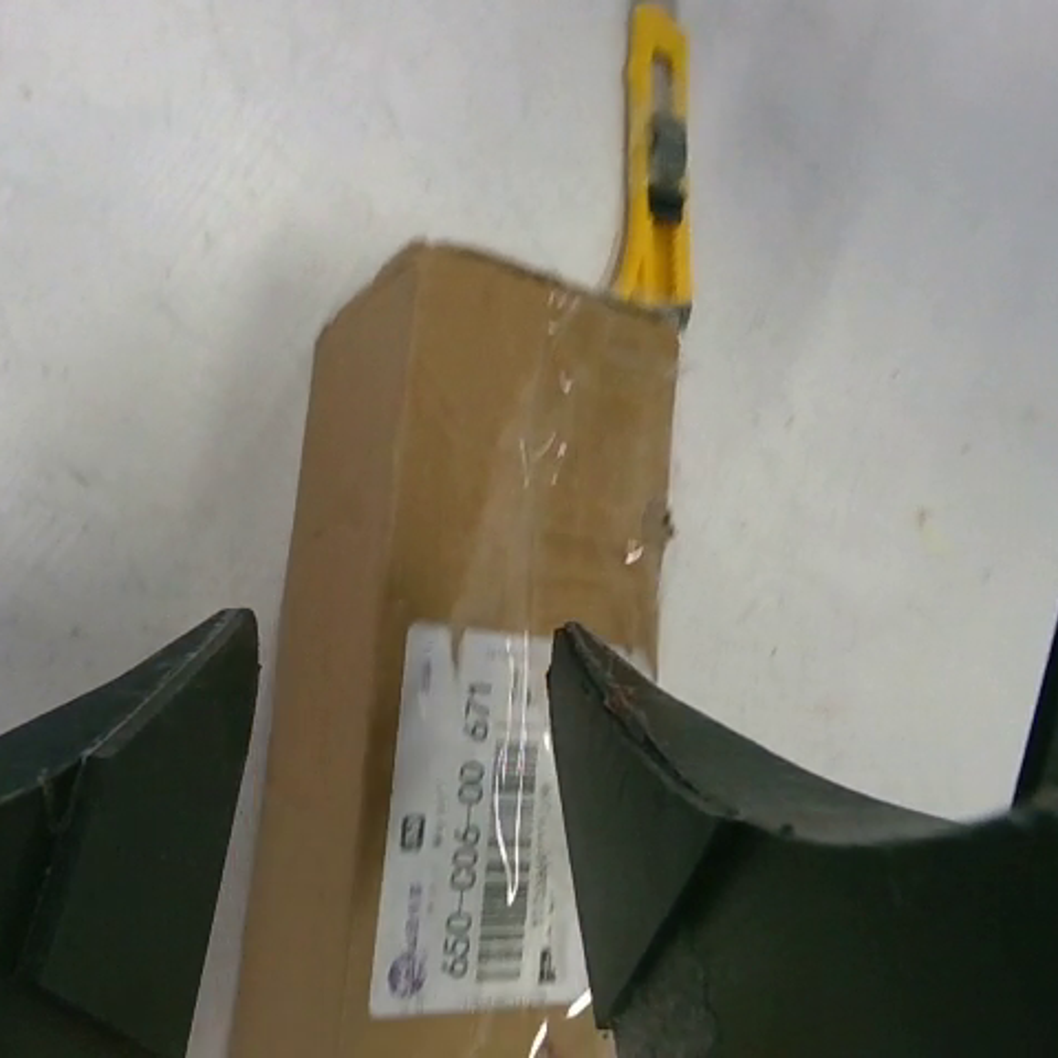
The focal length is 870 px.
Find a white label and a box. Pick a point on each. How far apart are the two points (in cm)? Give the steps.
White label: at (481, 931), depth ≈ 17.8 cm
Box: at (486, 486), depth ≈ 18.7 cm
Offset in the image plane ≈ 9.2 cm
Depth offset = 18.7 - 17.8 = 0.9 cm
Straight-line distance = sqrt(offset in the image plane^2 + depth offset^2) = sqrt(9.2^2 + 0.9^2) = 9.2 cm
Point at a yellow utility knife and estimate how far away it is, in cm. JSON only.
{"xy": [651, 276], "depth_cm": 30.2}
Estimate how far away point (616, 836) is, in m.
0.096
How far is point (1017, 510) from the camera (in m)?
0.397
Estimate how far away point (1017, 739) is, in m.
0.382
